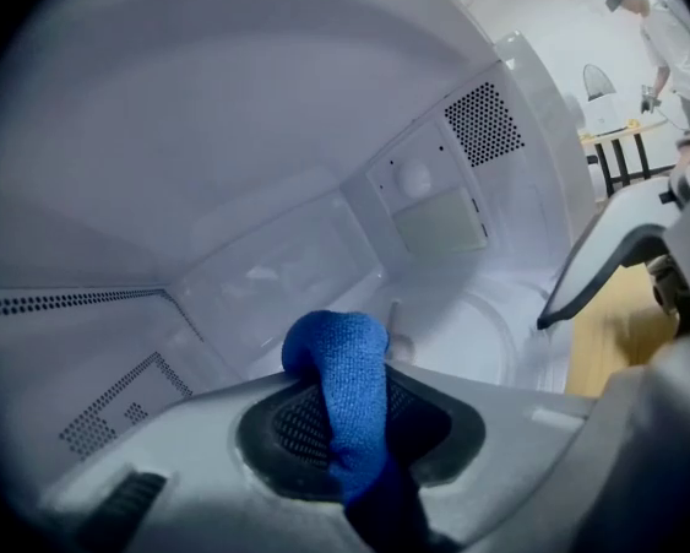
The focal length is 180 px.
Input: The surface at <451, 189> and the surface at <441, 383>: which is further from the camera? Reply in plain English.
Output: It would be the surface at <451, 189>.
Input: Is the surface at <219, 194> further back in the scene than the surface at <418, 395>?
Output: Yes
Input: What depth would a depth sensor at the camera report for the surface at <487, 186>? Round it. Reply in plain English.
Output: Around 5 inches.
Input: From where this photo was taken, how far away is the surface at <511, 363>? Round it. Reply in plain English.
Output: Estimated at 3 inches.
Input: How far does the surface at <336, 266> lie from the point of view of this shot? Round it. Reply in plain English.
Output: Roughly 12 inches from the viewpoint.
